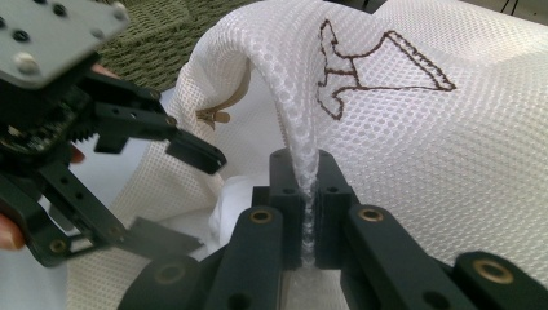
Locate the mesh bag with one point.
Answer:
(414,149)

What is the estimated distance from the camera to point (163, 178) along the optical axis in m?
0.206

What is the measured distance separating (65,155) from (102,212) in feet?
0.113

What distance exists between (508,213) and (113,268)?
0.713ft

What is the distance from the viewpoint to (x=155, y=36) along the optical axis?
296mm

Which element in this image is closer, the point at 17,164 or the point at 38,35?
the point at 38,35

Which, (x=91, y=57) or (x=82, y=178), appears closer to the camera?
(x=91, y=57)

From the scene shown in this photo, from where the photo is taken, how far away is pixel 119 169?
0.269m

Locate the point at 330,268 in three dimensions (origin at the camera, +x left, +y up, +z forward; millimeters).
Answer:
(-17, -33, 82)

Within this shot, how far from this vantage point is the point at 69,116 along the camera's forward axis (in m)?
0.140

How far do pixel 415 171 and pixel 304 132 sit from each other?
6.6 cm

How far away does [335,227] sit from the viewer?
79 mm

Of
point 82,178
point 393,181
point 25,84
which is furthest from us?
point 82,178

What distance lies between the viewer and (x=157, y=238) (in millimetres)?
156

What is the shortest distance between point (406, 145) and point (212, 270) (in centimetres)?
10.3

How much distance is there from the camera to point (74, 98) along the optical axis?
0.144 metres

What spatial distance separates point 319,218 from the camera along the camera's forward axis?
0.267 feet

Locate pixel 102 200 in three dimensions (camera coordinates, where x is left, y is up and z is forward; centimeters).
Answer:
(15.2, -4.1, 24.9)

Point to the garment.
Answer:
(222, 207)
